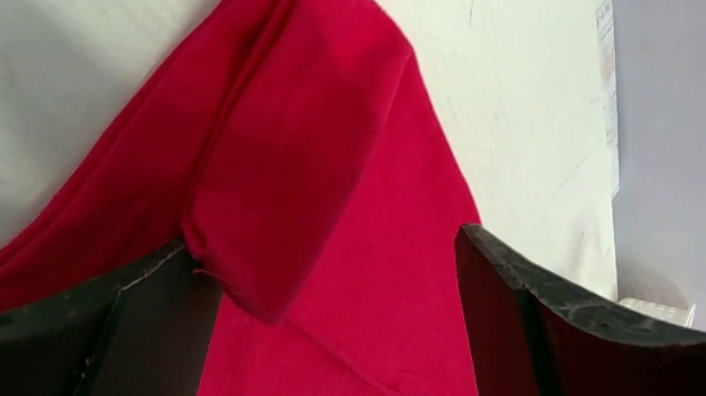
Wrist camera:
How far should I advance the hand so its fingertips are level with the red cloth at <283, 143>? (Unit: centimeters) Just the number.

1.9

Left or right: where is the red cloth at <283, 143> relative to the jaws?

left

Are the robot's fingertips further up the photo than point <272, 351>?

yes

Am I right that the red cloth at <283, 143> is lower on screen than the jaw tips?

no

